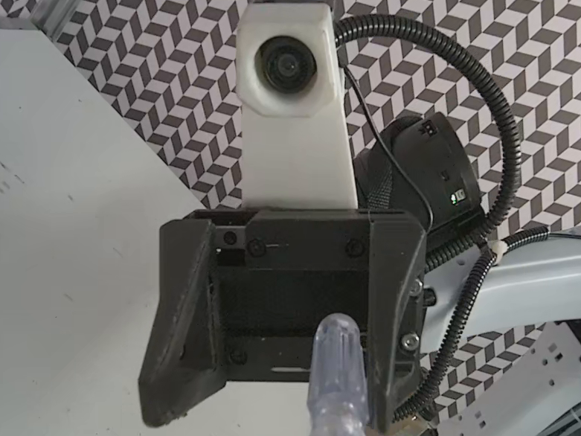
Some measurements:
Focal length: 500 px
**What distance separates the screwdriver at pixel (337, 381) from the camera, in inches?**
About 4.7 in.

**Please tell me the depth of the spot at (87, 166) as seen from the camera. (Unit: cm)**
It's about 62.6 cm away.

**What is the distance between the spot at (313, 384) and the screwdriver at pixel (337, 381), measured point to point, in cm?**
Roughly 0.6 cm in a straight line.

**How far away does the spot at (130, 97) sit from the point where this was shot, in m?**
About 0.791 m.

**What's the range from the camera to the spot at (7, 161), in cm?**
That's 53.7 cm.

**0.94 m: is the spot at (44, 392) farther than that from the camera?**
no

